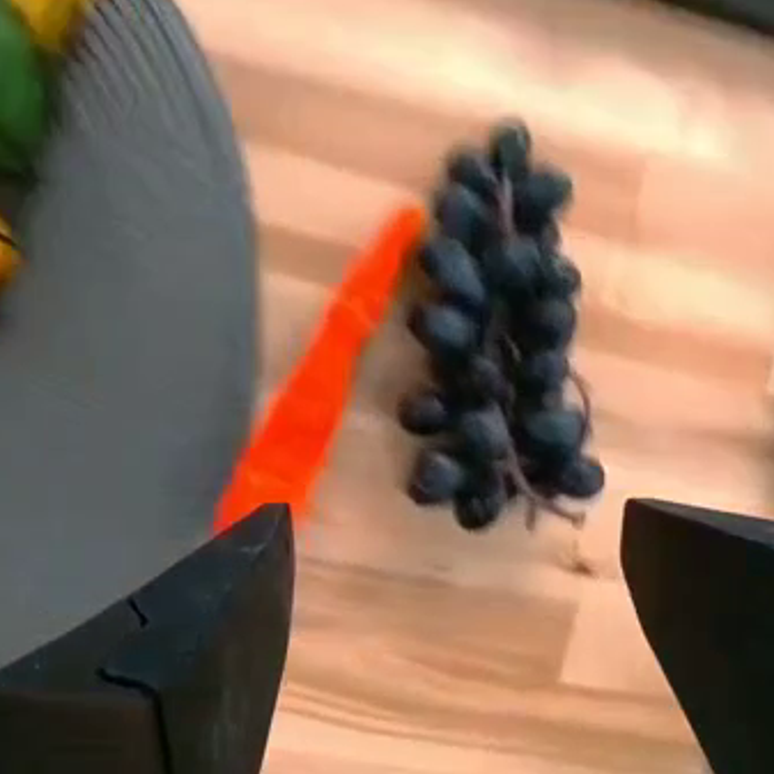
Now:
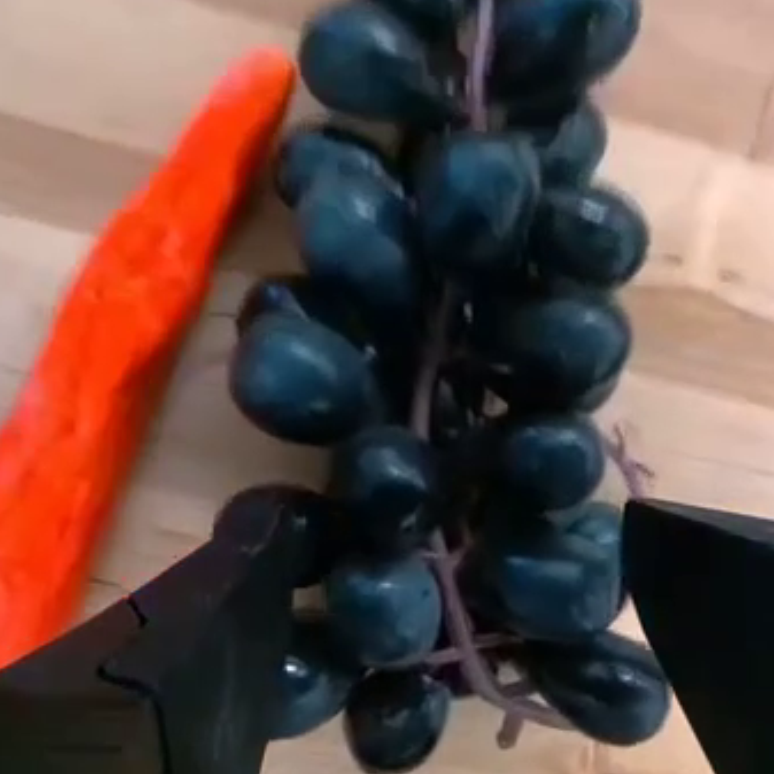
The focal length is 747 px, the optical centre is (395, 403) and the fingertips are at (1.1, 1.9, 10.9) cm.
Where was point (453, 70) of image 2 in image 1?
[496, 212]
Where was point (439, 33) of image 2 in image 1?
[489, 197]
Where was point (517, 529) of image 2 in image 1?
[538, 398]
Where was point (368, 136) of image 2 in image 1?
[462, 239]
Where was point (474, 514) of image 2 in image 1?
[512, 404]
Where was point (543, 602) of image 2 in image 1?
[546, 431]
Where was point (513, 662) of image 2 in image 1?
[536, 484]
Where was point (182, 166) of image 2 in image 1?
[377, 252]
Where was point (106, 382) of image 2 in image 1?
[346, 344]
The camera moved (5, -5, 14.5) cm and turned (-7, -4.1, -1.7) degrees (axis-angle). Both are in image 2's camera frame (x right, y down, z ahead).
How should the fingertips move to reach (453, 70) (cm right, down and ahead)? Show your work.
Same point in image 1: (496, 212)
Lens distortion: small
Without the rotation = (496, 212) rotated by (7, 4.1, 1.7) degrees = (564, 112)
Parallax in x = 564 - 453 = 111 px
Pixels from centre = 564 - 395 = 169 px
Depth = (focal length × move right - pixels from centre × move ahead) / parallax = (747 × 5 - 169 × 14.5) / 111 = (3735 - 2450.5) / 111 = 1284.5 / 111 = 11.6 cm
Right of the camera = (x - centre x) × depth / focal length = (453 - 395) × 11.6 / 747 = 0.9 cm
Down from the camera = (y - centre y) × depth / focal length = (70 - 403) × 11.6 / 747 = -5.2 cm
From the fingertips = (right, down, depth) - fingertips = (0.9, -5.2, 11.6) - (1.1, 1.9, 10.9) = (-0.2, -7.1, 0.7) cm
If I closed now, would that point be between the fingertips? no
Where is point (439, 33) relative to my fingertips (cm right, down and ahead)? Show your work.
Same point in image 1: (489, 197)
Lens distortion: small
Without the rotation = (489, 197) rotated by (7, 4.1, 1.7) degrees = (557, 95)
Parallax in x = 557 - 439 = 118 px
Pixels from centre = 557 - 395 = 162 px
Depth = (focal length × move right - pixels from centre × move ahead) / parallax = (747 × 5 - 162 × 14.5) / 118 = (3735 - 2349) / 118 = 1386 / 118 = 11.7 cm
Right of the camera = (x - centre x) × depth / focal length = (439 - 395) × 11.7 / 747 = 0.7 cm
Down from the camera = (y - centre y) × depth / focal length = (33 - 403) × 11.7 / 747 = -5.8 cm
From the fingertips = (right, down, depth) - fingertips = (0.7, -5.8, 11.7) - (1.1, 1.9, 10.9) = (-0.4, -7.7, 0.8) cm
If I closed now, would that point be between the fingertips? no
